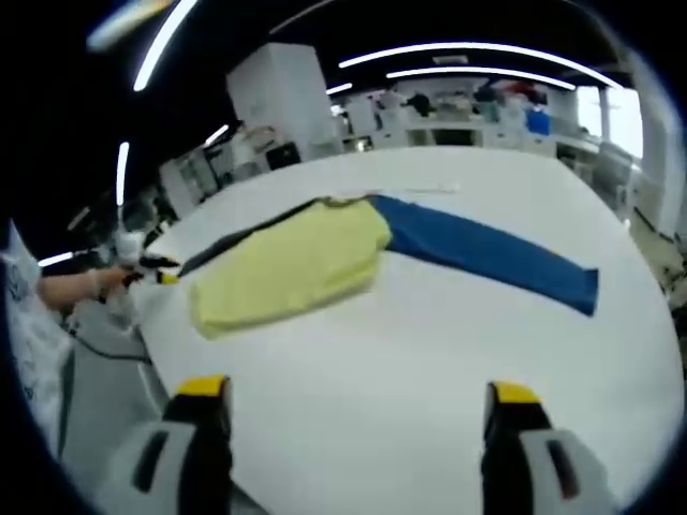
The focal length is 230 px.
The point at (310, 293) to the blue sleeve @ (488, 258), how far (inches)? about 9.1 in
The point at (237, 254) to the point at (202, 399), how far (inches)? about 16.3 in
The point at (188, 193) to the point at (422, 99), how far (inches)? about 265.1 in
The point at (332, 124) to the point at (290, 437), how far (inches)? about 113.7 in
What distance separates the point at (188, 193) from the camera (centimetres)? about 454.3 cm
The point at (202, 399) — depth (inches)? about 2.8 in
